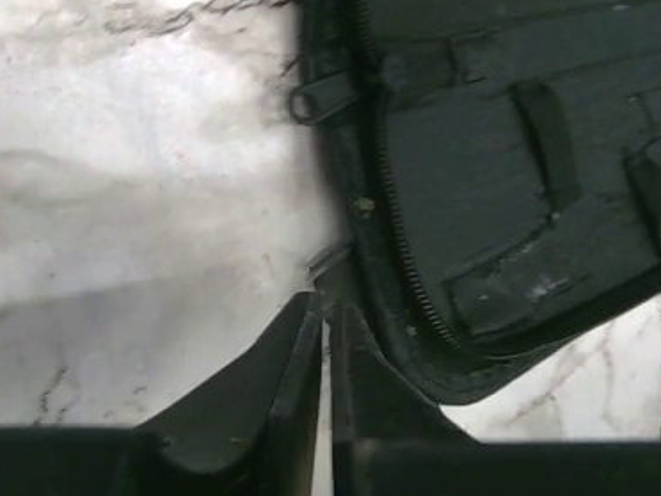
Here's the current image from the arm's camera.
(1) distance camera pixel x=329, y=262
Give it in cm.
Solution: Its depth is about 20.1 centimetres.
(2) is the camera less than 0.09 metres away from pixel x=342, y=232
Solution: Nope.
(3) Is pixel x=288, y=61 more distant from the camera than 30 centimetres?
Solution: Nope.
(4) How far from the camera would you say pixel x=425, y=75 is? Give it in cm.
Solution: Somewhere near 20.1 centimetres.
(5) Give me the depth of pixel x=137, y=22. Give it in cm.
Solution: It's 15.6 centimetres away.
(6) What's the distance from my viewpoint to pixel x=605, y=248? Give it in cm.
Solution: 26.7 centimetres, roughly.
